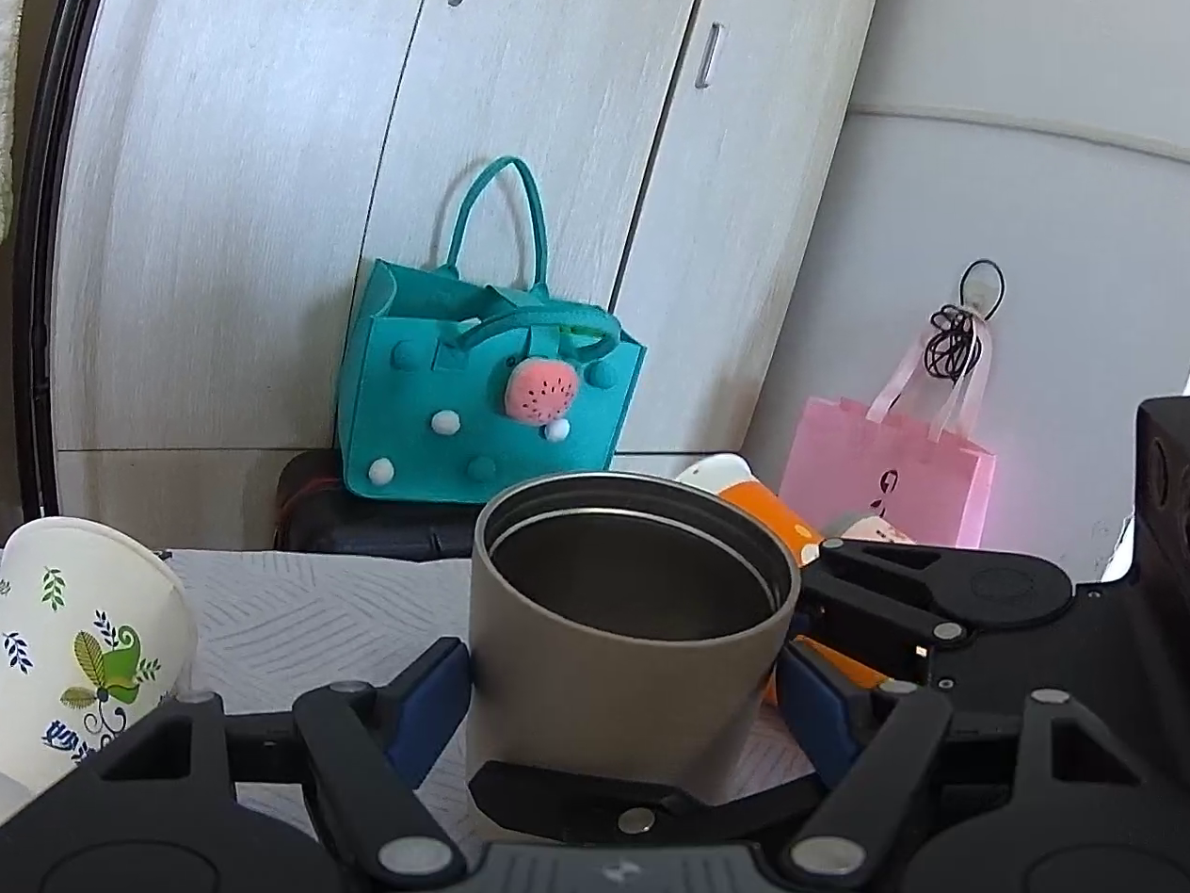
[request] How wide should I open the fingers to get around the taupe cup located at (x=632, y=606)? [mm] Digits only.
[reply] 63
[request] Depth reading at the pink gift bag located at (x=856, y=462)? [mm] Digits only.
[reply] 925
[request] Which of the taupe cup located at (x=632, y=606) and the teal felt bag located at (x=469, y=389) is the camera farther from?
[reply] teal felt bag
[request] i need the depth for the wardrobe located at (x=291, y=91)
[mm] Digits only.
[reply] 587
